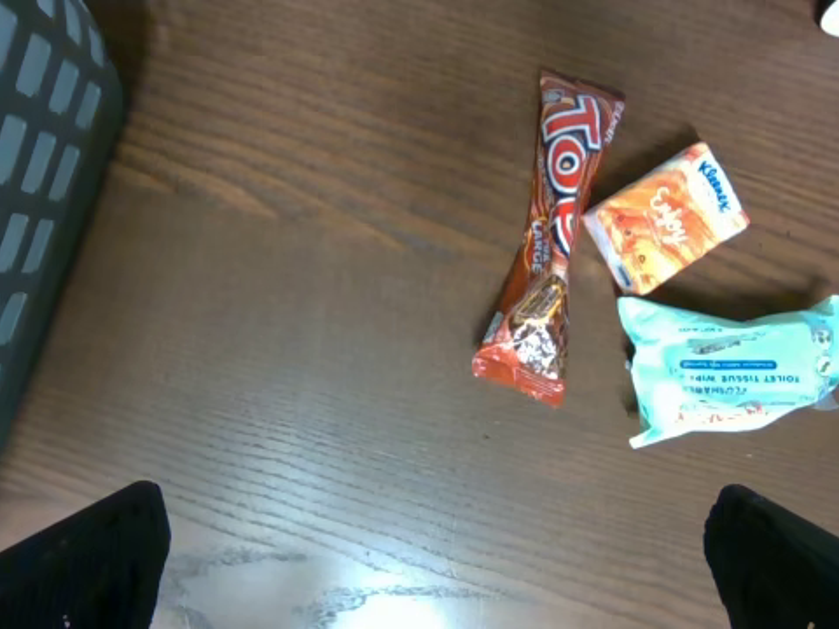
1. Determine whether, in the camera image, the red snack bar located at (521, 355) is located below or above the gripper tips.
Above
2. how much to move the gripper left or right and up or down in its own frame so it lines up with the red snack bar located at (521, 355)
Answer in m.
Right 0.05 meters, down 0.08 meters
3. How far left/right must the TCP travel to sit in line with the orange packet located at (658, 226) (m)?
Right 0.12 meters
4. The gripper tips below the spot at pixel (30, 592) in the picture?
No
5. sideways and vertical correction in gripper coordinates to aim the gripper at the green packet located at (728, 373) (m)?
Right 0.15 meters, down 0.08 meters
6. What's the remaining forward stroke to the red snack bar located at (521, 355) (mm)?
190 millimeters
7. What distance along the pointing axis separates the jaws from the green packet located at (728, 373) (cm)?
18 centimeters
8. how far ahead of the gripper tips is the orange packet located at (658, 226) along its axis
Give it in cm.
22 centimeters
